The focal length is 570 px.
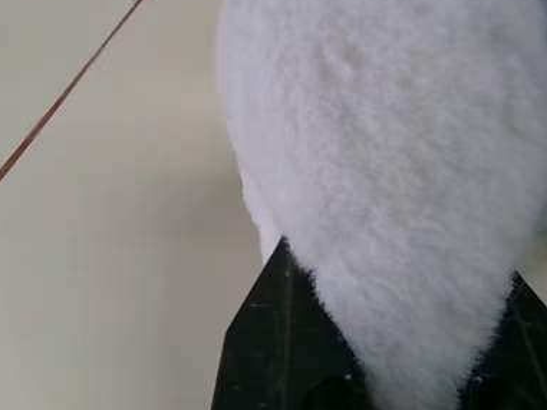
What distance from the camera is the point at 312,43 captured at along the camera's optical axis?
0.206ft

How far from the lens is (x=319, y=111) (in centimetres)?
6.2

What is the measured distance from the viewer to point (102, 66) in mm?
181

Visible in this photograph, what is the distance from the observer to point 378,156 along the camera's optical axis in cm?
5.9

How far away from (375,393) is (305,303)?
12 mm

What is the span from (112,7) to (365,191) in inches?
6.22

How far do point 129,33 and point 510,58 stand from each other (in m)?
0.149

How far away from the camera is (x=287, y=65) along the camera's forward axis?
0.065 metres

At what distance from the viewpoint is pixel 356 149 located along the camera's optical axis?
60 millimetres

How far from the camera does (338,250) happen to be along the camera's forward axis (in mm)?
62

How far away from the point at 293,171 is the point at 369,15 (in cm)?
1.9

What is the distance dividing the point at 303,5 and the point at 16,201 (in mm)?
131

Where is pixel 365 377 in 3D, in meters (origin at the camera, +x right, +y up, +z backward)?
(0.010, -0.018, -0.061)

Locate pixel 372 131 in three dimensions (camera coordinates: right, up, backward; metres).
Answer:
(0.011, 0.008, -0.059)

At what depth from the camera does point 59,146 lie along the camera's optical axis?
6.78 inches

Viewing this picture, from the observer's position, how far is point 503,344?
6.0cm

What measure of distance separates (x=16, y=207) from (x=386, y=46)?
138 mm

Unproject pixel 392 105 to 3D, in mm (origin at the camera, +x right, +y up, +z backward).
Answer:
(13, 11, -59)
